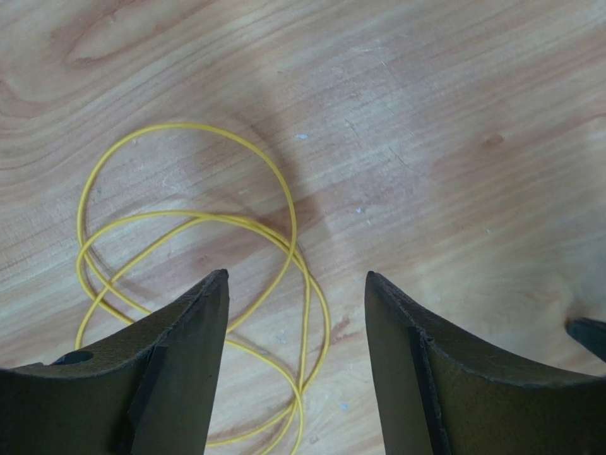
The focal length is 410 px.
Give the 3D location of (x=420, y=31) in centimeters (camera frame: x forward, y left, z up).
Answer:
(15.6, -4.5, 7.5)

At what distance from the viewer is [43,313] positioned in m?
0.178

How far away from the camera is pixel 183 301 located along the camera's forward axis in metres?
0.110

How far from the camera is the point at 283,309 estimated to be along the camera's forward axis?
0.190 meters

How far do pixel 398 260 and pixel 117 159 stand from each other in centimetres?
12.8

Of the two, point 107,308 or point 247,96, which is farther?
point 107,308

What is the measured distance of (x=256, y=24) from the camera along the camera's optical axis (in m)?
0.149

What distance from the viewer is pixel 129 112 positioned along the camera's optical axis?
154 mm

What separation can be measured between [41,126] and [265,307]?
11.7cm

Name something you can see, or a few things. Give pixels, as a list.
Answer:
- thin yellow wire cable (173, 129)

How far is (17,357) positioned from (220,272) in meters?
0.114

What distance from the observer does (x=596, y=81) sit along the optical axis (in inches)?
6.73

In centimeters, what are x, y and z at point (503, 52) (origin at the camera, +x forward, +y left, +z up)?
(16.3, -7.9, 6.9)

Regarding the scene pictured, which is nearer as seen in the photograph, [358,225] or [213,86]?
[213,86]

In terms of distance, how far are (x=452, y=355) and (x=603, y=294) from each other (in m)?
0.183

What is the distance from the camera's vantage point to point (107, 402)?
0.180 ft

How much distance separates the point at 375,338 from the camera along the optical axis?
12.8 centimetres

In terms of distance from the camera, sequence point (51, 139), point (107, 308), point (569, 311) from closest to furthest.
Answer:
point (51, 139) → point (107, 308) → point (569, 311)
